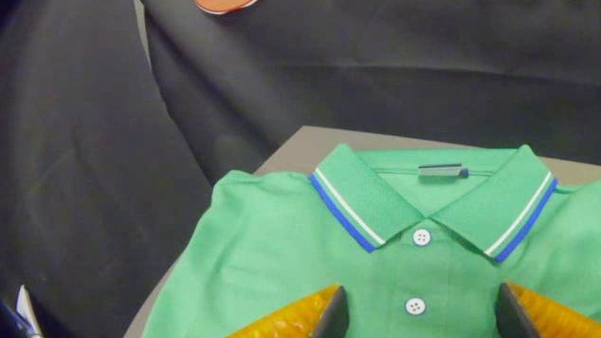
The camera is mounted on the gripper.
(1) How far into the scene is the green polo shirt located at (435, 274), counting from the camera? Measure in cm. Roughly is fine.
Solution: 13
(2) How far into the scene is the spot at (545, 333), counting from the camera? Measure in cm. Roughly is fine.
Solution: 7
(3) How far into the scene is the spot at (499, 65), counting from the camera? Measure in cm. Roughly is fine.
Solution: 41
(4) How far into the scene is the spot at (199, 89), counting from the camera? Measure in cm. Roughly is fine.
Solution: 85
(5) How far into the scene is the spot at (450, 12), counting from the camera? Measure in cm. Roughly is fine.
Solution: 39
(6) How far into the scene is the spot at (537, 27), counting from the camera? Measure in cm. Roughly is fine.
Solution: 32
